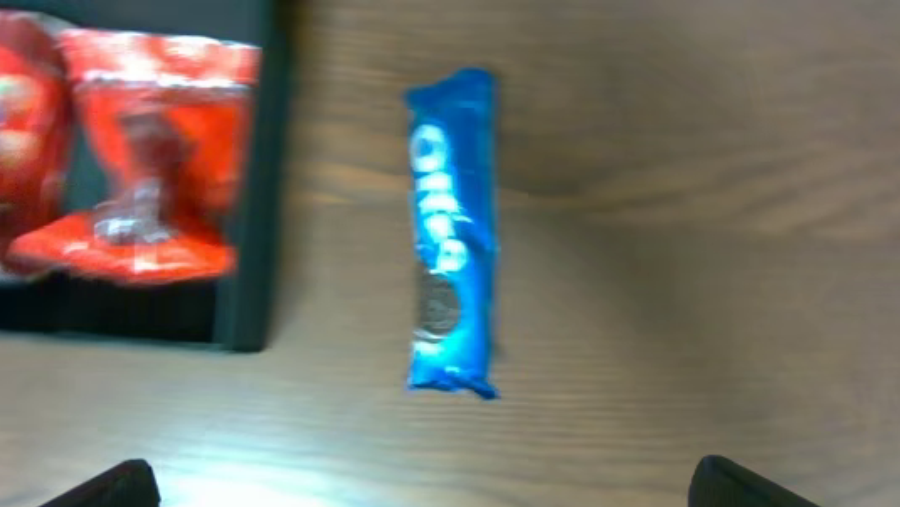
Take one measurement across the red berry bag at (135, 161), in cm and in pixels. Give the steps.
Real size ≈ 13.7 cm
Edge pixels: (120, 282), (151, 36)
Size in pixels = √((151 - 120)² + (282 - 36)²) = 248 px
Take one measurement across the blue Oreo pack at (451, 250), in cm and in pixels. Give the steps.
Real size ≈ 17.9 cm
Edge pixels: (451, 76), (452, 390)
Size in pixels = √((452 - 451)² + (390 - 76)²) = 314 px
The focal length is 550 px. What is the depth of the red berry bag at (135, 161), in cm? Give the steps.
Depth = focal length · real size / size in pixels = 550 · 13.7 / 248 = 30.4 cm
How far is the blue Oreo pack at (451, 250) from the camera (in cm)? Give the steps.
Depth = focal length · real size / size in pixels = 550 · 17.9 / 314 = 31.4 cm
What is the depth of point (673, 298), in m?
0.340
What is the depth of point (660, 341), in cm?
33.8
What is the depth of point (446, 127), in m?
0.299
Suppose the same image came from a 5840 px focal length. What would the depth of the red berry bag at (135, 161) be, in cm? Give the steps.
Depth = focal length · real size / size in pixels = 5840 · 13.7 / 248 = 322.6 cm
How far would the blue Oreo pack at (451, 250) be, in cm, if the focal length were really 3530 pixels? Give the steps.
Depth = focal length · real size / size in pixels = 3530 · 17.9 / 314 = 201.2 cm
